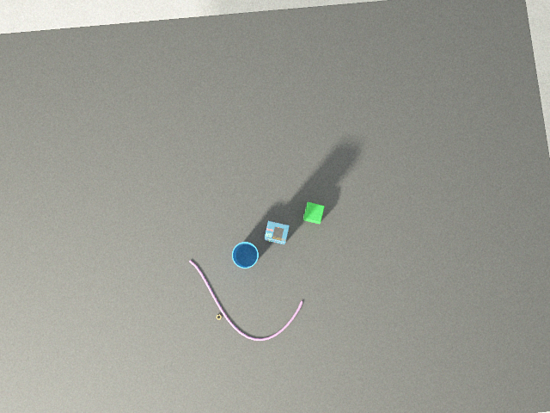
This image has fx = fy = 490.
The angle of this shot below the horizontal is 84 deg.
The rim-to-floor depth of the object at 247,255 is 0.062 metres.
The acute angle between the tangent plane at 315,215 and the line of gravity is 89 deg.
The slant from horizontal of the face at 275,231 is 0 deg.
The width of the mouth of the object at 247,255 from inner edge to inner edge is 0.047 metres.
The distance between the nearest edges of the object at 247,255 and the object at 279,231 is 0.024 metres.
